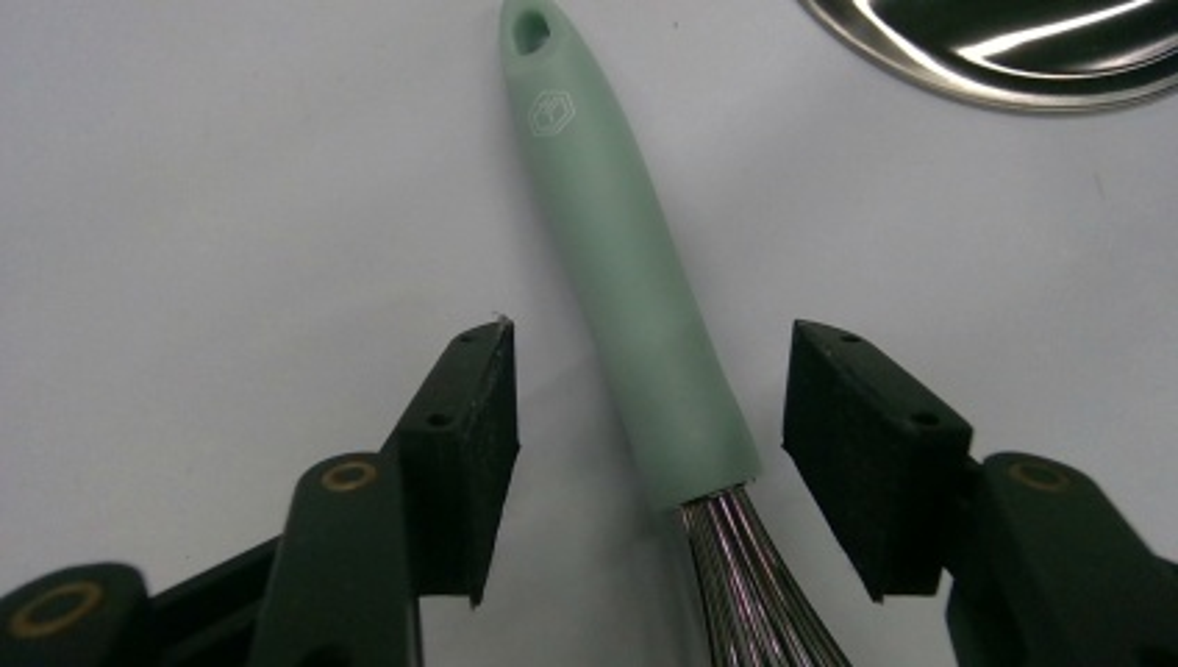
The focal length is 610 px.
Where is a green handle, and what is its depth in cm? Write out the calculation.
Location: (598, 201)
Edge pixels: (567, 264), (665, 226)
Span in the image = sqrt((665 - 567)**2 + (264 - 226)**2) = 105 px
Real span ~ 2.2 cm
Depth = focal length * real span / span in the image = 610 * 2.2 / 105 = 12.8 cm
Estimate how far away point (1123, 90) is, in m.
0.15
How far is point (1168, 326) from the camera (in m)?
0.14
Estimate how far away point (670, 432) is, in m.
0.11
